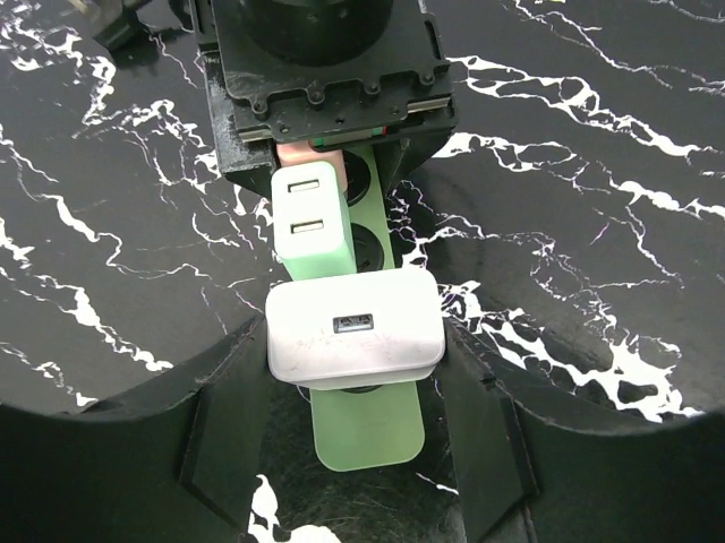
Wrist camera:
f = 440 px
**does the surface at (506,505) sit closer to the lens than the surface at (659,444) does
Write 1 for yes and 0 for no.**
0

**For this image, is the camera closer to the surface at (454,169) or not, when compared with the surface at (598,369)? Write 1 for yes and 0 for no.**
0

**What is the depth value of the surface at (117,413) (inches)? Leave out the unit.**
2.7

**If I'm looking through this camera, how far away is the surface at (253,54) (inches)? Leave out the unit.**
6.1

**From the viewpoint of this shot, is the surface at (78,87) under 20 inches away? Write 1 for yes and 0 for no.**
1

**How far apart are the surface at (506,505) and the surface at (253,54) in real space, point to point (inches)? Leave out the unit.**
6.1

